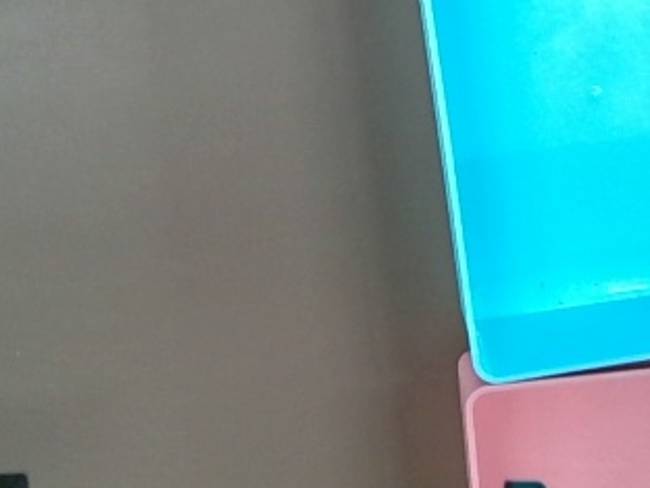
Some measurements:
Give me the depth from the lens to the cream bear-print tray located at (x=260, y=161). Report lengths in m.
I can't answer that: there isn't a cream bear-print tray in the photo.
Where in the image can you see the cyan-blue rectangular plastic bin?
(x=644, y=78)
